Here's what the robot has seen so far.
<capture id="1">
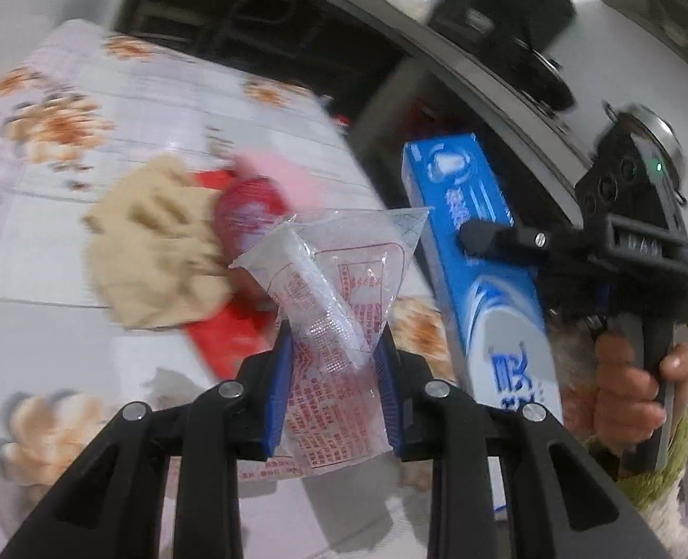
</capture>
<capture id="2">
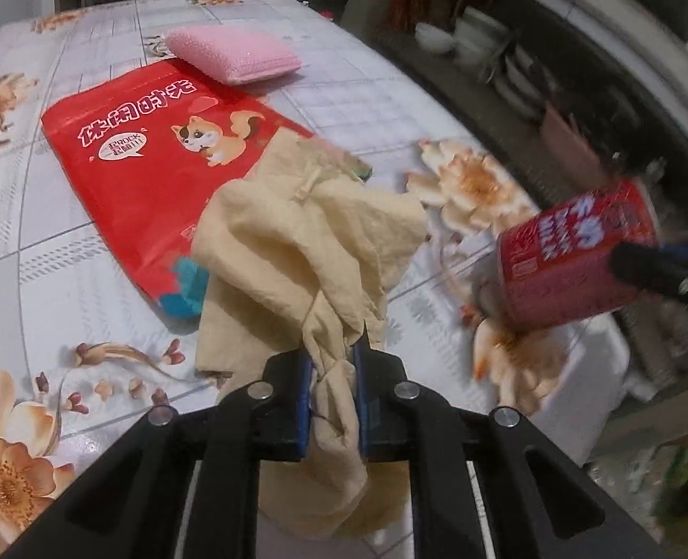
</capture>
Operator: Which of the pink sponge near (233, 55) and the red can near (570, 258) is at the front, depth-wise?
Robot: the red can
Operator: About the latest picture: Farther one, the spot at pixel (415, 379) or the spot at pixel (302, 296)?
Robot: the spot at pixel (415, 379)
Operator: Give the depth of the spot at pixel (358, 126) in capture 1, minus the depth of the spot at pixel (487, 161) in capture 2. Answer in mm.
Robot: 859mm
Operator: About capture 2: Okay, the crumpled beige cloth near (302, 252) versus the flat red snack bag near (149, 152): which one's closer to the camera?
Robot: the crumpled beige cloth
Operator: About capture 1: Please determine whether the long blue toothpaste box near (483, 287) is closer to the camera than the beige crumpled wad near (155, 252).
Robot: yes
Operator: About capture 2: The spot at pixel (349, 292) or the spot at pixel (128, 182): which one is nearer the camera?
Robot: the spot at pixel (349, 292)
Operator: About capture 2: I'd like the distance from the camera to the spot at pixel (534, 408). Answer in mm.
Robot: 151mm
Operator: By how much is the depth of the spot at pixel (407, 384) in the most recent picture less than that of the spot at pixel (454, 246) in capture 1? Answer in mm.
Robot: 80mm
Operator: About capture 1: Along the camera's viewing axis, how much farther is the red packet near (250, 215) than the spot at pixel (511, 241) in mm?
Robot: 79mm
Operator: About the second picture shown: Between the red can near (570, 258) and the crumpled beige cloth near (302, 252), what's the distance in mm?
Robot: 123mm
